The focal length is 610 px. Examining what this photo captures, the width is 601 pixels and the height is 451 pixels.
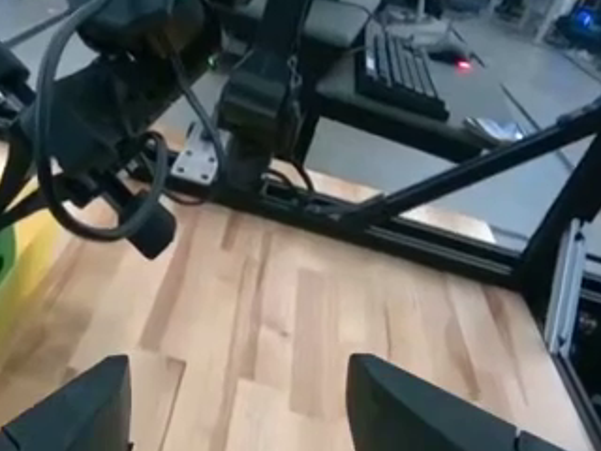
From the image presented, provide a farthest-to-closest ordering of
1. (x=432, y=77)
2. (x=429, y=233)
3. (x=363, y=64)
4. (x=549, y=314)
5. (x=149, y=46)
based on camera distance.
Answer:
(x=432, y=77) > (x=363, y=64) > (x=429, y=233) > (x=549, y=314) > (x=149, y=46)

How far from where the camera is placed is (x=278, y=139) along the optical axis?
0.704m

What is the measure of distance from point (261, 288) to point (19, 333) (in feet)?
0.799

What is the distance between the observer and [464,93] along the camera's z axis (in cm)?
123.5

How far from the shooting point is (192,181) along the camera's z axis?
0.713m

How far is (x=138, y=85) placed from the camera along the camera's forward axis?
0.373 meters

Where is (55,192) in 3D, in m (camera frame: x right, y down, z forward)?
(-0.159, -0.022, 0.378)

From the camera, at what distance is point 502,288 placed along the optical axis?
765 mm

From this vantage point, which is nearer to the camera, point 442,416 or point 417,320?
point 442,416

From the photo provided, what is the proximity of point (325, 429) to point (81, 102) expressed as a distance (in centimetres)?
30.0

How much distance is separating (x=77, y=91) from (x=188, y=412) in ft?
0.787

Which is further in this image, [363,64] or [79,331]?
[363,64]

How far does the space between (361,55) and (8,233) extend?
0.870 meters

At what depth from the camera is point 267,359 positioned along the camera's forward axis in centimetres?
51.5

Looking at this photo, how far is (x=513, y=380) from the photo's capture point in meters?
0.610

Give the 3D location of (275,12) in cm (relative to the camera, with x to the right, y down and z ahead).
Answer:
(-2.9, -21.4, 63.4)

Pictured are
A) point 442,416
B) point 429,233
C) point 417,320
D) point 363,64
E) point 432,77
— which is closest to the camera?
point 442,416

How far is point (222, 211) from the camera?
71.2 cm

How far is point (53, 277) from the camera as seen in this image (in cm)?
51.2

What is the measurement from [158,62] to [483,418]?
13.22 inches

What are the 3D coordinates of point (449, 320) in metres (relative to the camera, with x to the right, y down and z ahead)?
(0.152, 0.100, 0.667)

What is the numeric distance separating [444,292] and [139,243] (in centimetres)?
42.3

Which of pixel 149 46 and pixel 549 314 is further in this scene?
pixel 549 314
